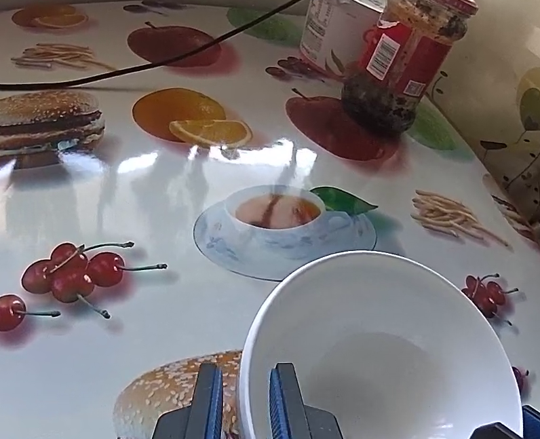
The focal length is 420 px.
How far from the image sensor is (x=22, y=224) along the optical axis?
0.185 metres

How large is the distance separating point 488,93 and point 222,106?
33.2cm

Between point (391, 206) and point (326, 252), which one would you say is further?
point (391, 206)

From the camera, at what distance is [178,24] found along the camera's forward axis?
1.223 ft

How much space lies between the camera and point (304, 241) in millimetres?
233

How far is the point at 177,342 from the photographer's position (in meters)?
0.172

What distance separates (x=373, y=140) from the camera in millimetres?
328

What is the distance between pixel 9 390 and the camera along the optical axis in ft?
0.439

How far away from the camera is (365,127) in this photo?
33.4 cm

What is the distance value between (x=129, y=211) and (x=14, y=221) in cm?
6.2

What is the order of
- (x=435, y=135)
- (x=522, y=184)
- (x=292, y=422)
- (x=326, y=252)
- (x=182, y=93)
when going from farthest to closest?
(x=522, y=184), (x=435, y=135), (x=182, y=93), (x=326, y=252), (x=292, y=422)

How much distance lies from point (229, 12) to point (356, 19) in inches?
6.58

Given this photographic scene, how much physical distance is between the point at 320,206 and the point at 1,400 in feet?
0.665

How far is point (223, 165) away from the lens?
0.254 m

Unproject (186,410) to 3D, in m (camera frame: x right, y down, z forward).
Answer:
(-0.020, 0.046, 0.092)

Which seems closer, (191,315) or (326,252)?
(191,315)

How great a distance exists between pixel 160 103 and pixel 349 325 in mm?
205

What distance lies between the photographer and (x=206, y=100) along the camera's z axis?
29.6 cm

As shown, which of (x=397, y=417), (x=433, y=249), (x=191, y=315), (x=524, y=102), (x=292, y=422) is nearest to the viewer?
(x=292, y=422)

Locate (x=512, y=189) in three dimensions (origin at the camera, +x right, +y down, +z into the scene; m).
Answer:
(0.306, -0.046, 0.463)

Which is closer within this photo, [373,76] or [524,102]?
[373,76]

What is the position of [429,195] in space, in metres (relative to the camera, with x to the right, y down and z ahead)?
(0.122, -0.020, 0.303)

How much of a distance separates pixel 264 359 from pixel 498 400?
3.83 inches
